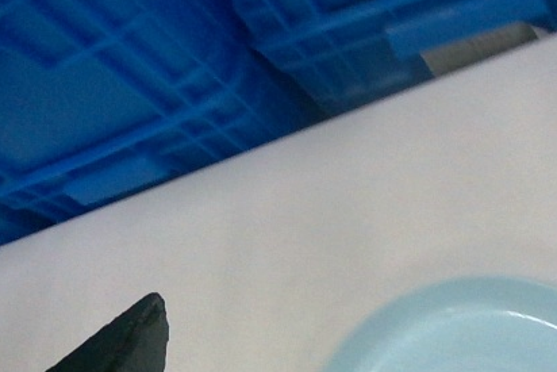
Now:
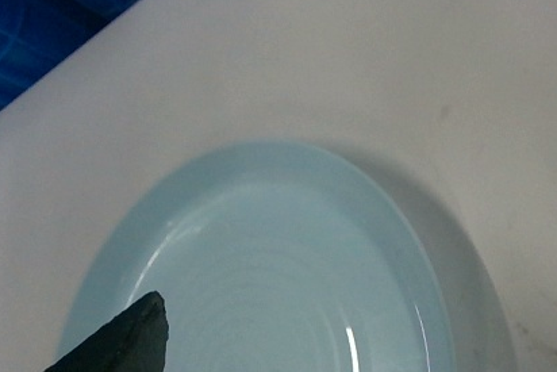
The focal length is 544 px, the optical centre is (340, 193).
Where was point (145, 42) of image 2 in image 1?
[375, 145]
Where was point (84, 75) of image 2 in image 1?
[307, 157]
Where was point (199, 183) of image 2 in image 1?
[437, 294]
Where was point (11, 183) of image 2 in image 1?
[221, 234]
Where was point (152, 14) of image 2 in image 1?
[384, 122]
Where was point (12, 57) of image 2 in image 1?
[242, 125]
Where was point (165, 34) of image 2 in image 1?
[398, 144]
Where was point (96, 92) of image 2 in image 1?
[320, 177]
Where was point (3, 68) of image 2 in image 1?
[230, 131]
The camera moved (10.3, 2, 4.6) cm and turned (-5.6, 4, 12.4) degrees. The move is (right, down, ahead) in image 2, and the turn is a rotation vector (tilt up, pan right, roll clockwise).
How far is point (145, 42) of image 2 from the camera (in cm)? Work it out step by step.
Same point in image 1: (375, 145)
Lens distortion: small
Corrected for the turn = (375, 145) rotated by (5.6, -4, -12.4) degrees = (320, 89)
Shift in x = 320 - 145 = 175 px
Pixels from centre = 320 - 340 = -20 px
Depth = (focal length * move right - pixels from centre * move ahead) / shift = (544 * 10.3 - (-20) * 4.6) / 175 = (5603.2 - (-92)) / 175 = 5695.2 / 175 = 32.5 cm
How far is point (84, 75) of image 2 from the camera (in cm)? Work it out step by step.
Same point in image 1: (307, 157)
Lens distortion: small
Corrected for the turn = (307, 157) rotated by (5.6, -4, -12.4) degrees = (255, 115)
Shift in x = 255 - 84 = 171 px
Pixels from centre = 255 - 340 = -85 px
Depth = (focal length * move right - pixels from centre * move ahead) / shift = (544 * 10.3 - (-85) * 4.6) / 171 = (5603.2 - (-391)) / 171 = 5994.2 / 171 = 35.1 cm
